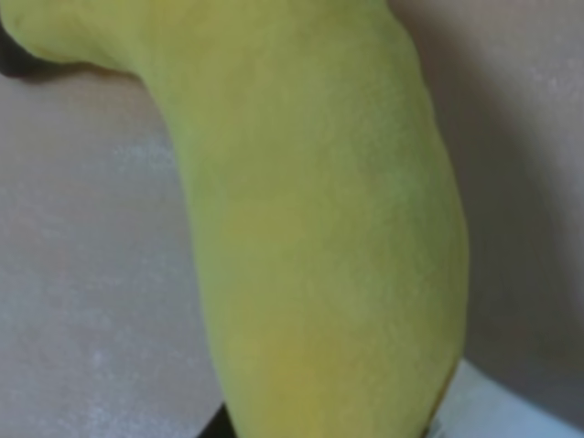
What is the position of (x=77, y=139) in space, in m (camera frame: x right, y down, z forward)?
(-0.068, -0.025, 0.177)

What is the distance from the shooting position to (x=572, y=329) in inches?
6.15

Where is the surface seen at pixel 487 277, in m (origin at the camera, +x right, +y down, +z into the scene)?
(0.056, 0.017, 0.159)

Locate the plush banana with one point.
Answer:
(319, 220)

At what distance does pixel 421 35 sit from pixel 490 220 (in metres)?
0.057

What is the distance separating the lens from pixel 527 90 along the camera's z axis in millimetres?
160

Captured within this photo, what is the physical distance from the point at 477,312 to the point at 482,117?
0.056 m

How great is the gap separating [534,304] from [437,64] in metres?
0.074

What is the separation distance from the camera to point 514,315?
15.9 cm

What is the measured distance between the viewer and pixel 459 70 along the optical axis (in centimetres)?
16.2

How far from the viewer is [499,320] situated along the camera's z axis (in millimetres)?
160

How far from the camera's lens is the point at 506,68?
161mm

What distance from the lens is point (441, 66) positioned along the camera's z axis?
162 millimetres

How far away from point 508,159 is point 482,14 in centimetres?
4.2

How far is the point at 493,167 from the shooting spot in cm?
16.0
